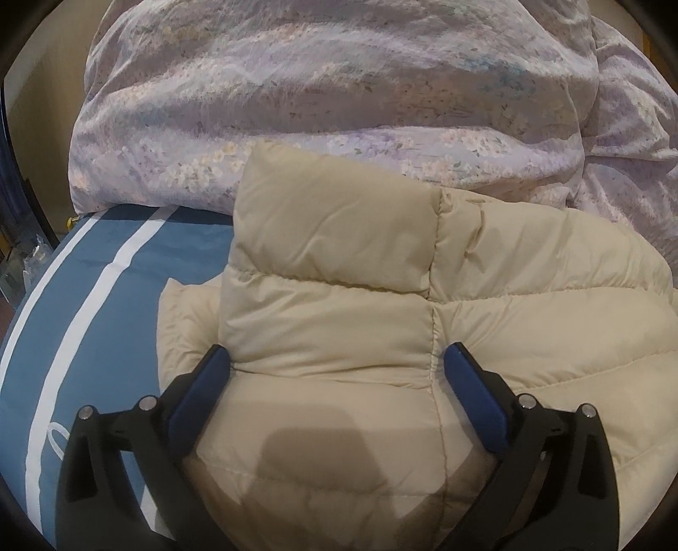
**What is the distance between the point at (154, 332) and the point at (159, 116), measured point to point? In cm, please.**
Straight line: 18.0 cm.

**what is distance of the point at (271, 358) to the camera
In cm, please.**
It's 10.8 cm away.

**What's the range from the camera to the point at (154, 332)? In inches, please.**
Around 5.3 in.

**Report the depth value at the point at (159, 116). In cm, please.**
Roughly 15.5 cm.

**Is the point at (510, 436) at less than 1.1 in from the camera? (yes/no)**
No.

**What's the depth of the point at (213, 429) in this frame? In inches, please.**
Approximately 3.1 in.

